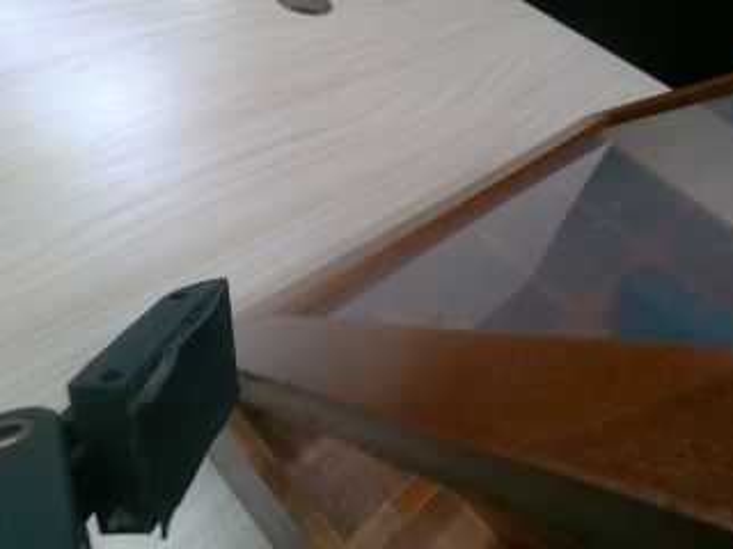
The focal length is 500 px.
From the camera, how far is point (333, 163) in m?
0.300

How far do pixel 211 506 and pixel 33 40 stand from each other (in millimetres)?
314

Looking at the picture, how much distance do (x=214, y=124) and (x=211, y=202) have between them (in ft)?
0.220

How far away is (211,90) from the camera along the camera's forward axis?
32.0 centimetres

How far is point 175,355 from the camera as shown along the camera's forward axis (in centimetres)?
7.2

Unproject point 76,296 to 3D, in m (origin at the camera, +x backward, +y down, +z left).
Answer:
(-0.211, 0.009, 0.123)

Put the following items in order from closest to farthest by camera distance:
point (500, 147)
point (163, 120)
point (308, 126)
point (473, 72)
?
point (163, 120) < point (308, 126) < point (500, 147) < point (473, 72)

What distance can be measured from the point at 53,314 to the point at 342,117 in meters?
0.209

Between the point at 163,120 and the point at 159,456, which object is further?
the point at 163,120

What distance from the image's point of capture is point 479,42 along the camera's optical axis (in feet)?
1.476

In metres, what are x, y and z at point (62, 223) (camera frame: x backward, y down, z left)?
(-0.233, -0.024, 0.143)

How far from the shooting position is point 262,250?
0.248 meters

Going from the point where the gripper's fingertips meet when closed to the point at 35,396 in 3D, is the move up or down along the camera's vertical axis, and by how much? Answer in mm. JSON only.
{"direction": "down", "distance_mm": 39}

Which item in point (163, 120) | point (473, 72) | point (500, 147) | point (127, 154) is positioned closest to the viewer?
point (127, 154)

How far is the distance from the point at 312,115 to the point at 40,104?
15.6 centimetres

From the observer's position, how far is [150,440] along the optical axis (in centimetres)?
6.7

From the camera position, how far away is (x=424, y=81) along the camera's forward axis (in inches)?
15.14

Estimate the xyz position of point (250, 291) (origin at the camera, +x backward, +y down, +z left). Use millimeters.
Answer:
(-231, 8, 54)

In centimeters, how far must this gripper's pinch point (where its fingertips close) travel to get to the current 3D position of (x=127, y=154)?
22.3

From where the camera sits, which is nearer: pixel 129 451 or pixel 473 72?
pixel 129 451

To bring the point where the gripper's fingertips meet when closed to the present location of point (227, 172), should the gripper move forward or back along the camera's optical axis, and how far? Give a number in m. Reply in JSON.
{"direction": "forward", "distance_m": 0.164}

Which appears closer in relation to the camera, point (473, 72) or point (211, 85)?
point (211, 85)

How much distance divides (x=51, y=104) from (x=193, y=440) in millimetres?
283

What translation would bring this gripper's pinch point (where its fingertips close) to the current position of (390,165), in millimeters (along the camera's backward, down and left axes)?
(-198, -75, -3)

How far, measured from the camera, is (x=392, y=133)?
333mm

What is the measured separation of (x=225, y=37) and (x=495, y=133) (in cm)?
21.0

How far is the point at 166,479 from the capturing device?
70mm
